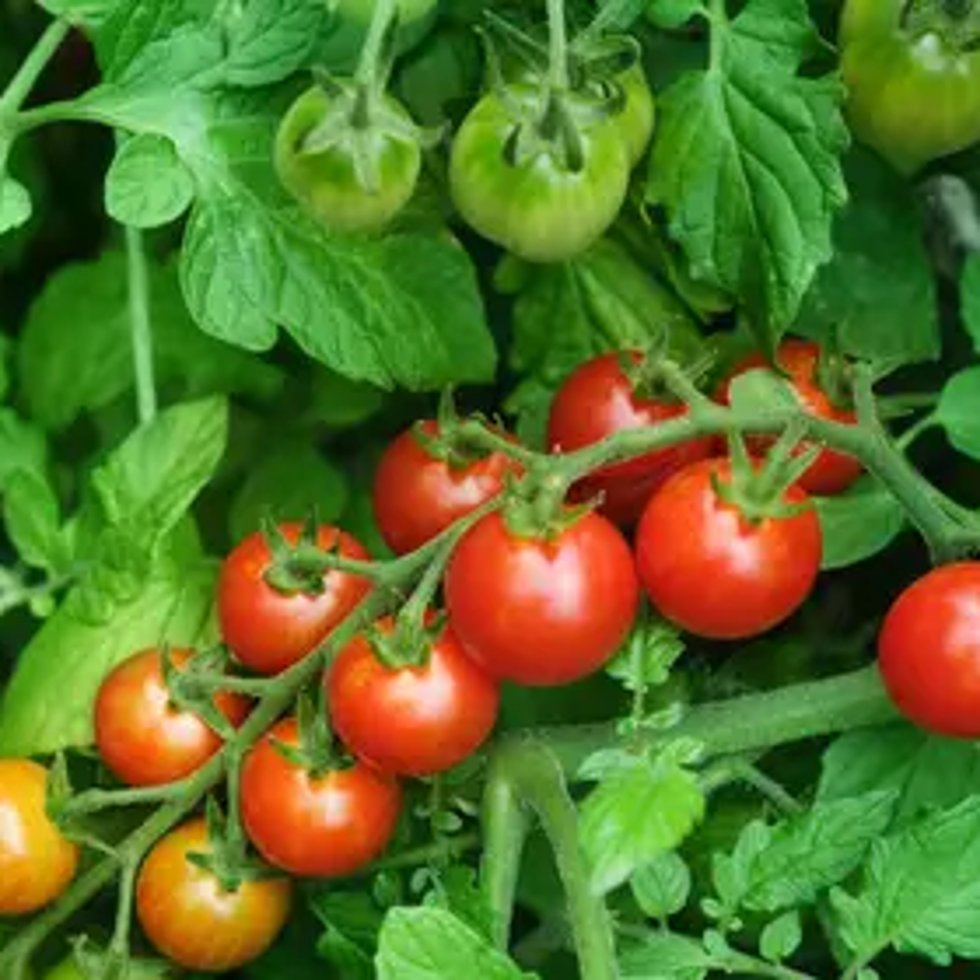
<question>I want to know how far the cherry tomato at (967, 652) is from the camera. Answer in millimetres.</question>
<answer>575 millimetres</answer>
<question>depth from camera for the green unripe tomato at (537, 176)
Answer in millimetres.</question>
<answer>586 millimetres</answer>
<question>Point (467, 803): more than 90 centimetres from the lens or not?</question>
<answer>No</answer>
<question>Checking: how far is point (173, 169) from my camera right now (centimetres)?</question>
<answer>61.8 centimetres</answer>
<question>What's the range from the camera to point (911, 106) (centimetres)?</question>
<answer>60.7 centimetres</answer>
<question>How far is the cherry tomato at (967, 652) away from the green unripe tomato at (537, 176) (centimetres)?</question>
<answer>9.7 centimetres</answer>
